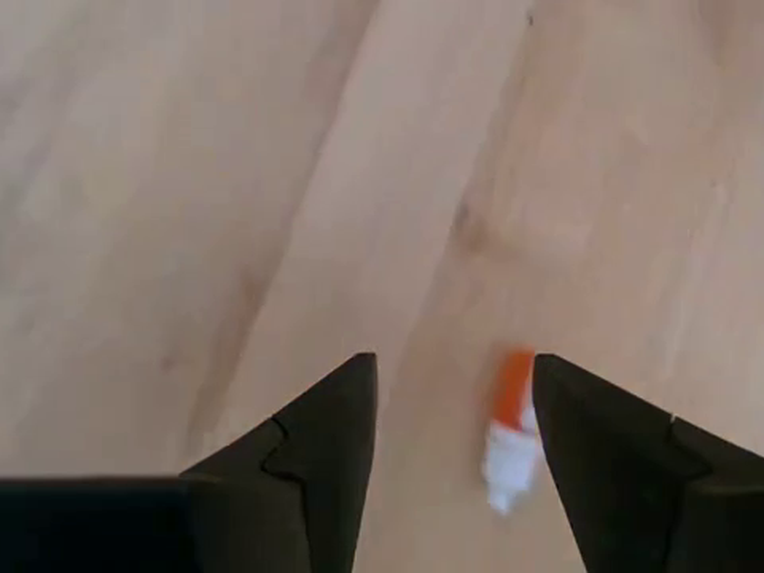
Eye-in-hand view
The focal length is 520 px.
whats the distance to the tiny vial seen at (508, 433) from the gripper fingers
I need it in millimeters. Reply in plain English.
From the end effector fingertips to the tiny vial seen at (508, 433) it is 61 millimeters.

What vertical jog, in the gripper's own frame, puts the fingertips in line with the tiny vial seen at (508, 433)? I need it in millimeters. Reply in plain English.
The up/down move of the end effector in its own frame that lines it up with the tiny vial seen at (508, 433) is 42 millimeters down.

